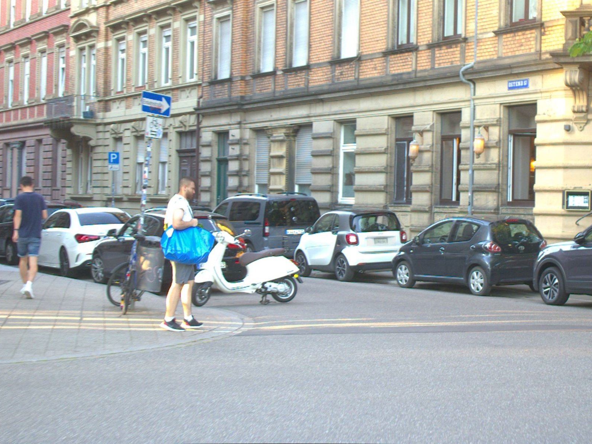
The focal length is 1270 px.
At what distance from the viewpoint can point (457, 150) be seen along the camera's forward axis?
30510mm

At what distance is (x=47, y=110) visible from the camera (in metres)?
58.2

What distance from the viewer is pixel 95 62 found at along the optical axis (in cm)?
5283

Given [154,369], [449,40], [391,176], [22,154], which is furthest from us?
[22,154]

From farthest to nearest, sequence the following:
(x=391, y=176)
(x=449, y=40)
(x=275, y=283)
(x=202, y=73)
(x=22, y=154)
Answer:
(x=22, y=154) → (x=202, y=73) → (x=391, y=176) → (x=449, y=40) → (x=275, y=283)

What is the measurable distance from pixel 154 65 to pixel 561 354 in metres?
35.9

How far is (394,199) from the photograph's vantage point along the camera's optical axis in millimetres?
32344

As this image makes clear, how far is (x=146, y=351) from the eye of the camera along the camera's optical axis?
44.1 ft

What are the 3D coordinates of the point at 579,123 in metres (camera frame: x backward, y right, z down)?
(-25.97, 5.78, -1.99)

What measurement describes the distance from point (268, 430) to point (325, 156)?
27417mm

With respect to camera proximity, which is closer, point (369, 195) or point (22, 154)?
point (369, 195)

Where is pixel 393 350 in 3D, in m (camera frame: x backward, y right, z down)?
(-13.54, 1.04, 1.37)

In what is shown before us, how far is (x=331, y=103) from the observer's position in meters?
35.2

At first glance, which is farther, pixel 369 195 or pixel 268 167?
pixel 268 167

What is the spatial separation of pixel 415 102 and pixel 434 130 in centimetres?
114

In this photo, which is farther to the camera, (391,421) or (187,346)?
(187,346)

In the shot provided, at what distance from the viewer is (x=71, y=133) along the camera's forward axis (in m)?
52.7

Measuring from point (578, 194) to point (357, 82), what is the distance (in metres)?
9.61

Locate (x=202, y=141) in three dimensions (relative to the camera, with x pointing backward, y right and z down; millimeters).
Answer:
(-43290, -3193, -2728)

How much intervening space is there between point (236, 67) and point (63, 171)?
17.6 m

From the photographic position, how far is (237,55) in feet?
133

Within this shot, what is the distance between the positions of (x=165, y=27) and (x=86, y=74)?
8.16 m

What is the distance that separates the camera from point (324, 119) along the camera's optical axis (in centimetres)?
3555
